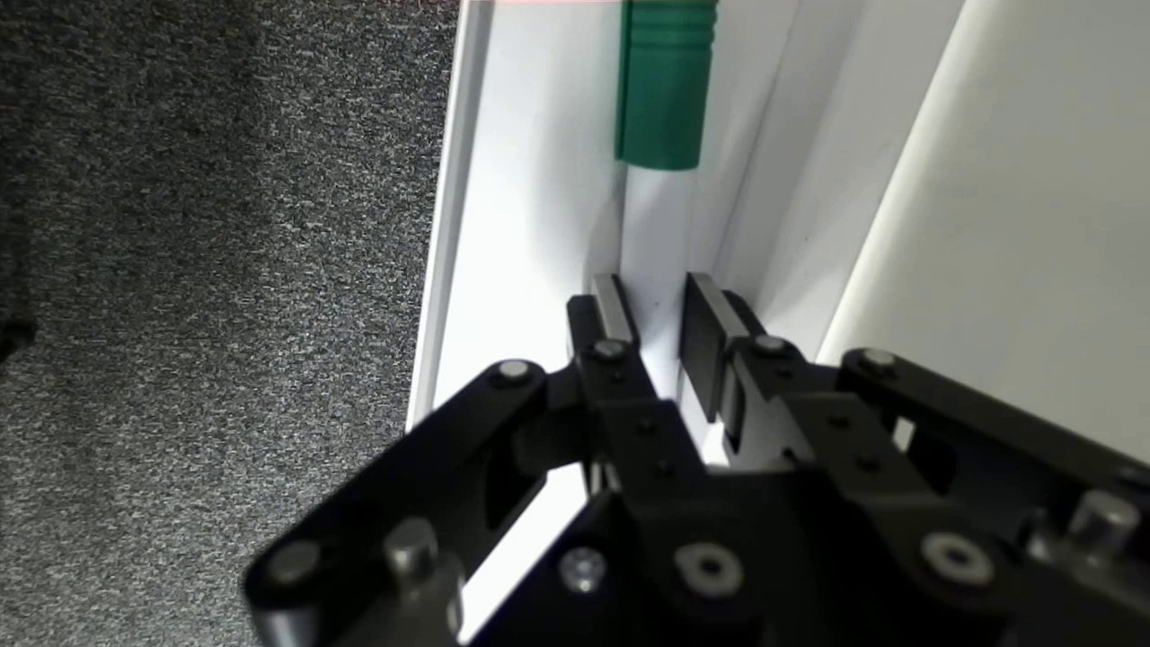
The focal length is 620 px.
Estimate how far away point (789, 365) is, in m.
0.130
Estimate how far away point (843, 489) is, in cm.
8.7
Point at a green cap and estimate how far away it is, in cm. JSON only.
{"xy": [668, 25], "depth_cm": 13.4}
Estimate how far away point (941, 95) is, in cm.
39.2
